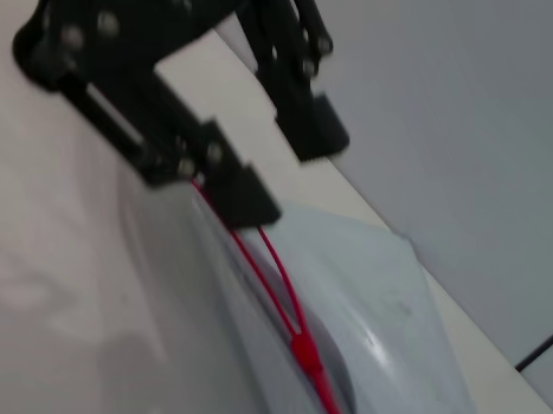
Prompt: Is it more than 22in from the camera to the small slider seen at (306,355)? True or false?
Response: false

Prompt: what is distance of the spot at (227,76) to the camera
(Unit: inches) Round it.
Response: 21in

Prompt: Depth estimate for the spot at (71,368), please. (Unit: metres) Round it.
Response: 0.30m

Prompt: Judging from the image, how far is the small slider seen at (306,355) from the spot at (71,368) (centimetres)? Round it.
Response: 11cm

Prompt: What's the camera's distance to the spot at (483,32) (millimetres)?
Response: 422mm

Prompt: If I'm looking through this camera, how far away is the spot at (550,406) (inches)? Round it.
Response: 17in

